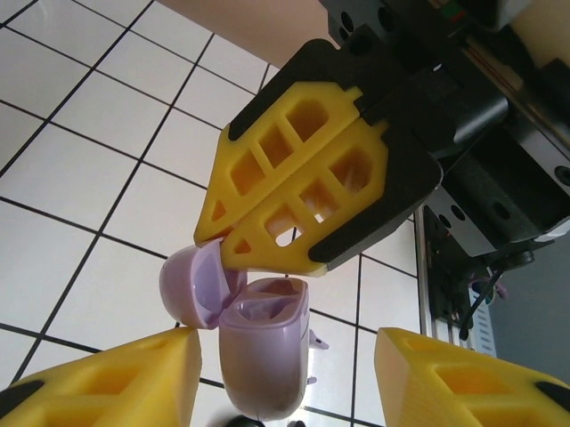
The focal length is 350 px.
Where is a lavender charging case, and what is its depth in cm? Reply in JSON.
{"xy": [280, 319], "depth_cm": 8.2}
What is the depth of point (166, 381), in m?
0.069
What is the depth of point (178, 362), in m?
0.077
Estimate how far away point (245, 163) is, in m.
0.105
